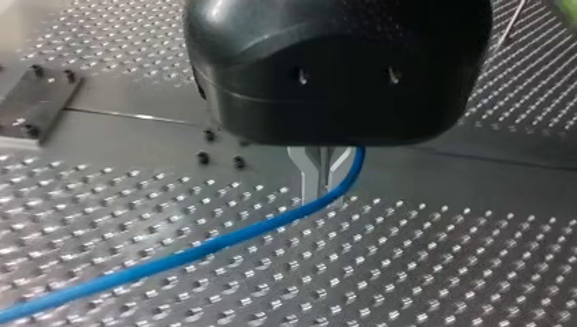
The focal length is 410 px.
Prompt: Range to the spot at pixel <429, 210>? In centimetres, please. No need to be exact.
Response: About 35 cm.

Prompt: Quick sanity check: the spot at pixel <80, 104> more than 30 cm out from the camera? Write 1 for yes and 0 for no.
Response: 1

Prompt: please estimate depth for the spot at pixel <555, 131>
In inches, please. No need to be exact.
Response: Depth: 18 in.

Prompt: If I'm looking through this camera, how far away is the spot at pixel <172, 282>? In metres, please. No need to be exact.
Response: I'd estimate 0.27 m.

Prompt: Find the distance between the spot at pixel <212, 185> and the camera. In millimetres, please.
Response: It's 333 mm away.

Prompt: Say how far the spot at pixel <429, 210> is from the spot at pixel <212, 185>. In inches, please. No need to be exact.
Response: Approximately 7 in.

